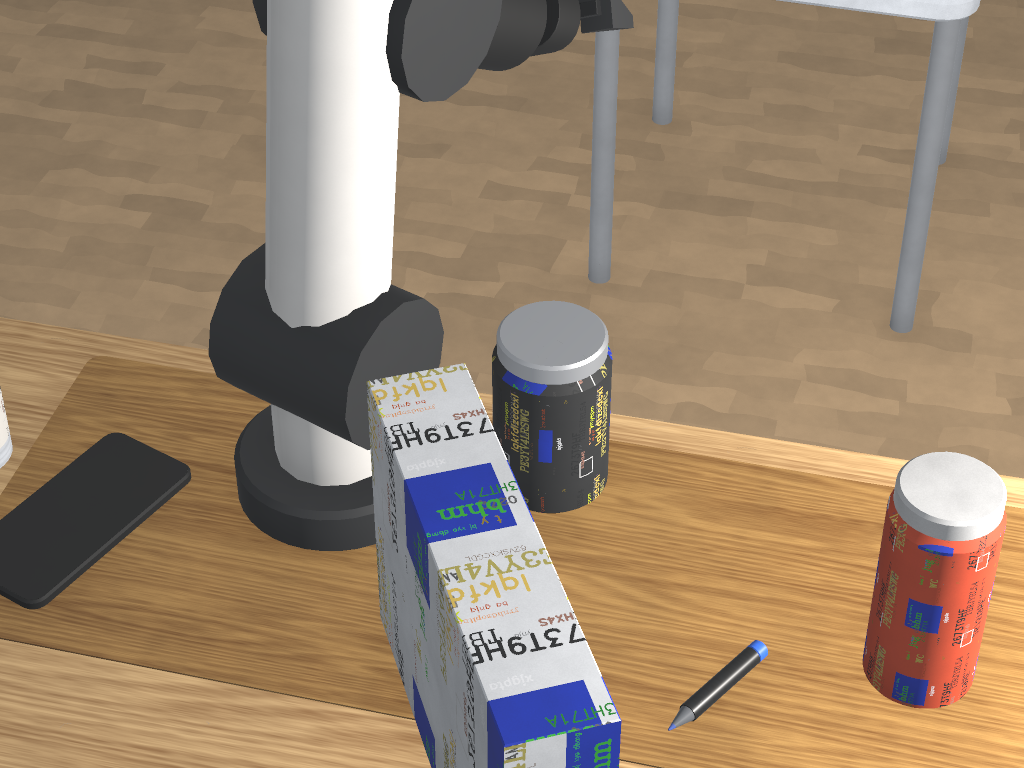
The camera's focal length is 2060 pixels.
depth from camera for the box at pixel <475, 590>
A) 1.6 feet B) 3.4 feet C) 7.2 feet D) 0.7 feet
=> B
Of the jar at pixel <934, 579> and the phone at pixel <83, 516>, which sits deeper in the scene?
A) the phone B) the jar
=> A
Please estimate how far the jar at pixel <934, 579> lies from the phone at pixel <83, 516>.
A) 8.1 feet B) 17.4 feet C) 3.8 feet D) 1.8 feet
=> D
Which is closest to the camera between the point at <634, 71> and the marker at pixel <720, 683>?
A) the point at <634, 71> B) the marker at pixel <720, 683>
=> B
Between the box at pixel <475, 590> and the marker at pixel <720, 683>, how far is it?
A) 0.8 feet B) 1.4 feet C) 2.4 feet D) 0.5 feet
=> A
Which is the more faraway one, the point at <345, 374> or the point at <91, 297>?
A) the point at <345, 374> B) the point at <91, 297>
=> B
